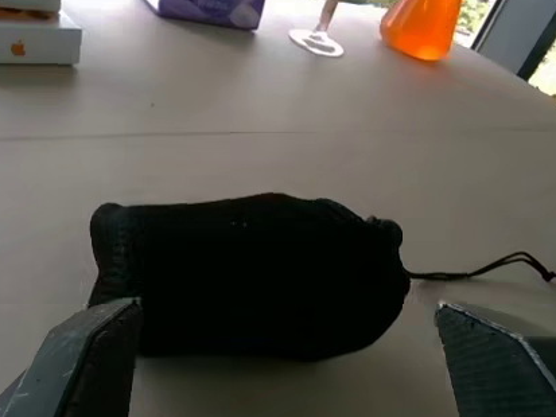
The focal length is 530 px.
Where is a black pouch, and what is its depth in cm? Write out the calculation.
Pixel: (271, 275)
Opposite edges: (99, 273), (409, 279)
Size in pixels = √((409 - 99)² + (279 - 273)²) = 310 px
Real size ≈ 13.3 cm
Distance = focal length · real size / size in pixels = 530 · 13.3 / 310 = 22.7 cm
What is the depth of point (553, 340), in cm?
7.5
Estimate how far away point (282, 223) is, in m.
0.215
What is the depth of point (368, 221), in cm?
22.9
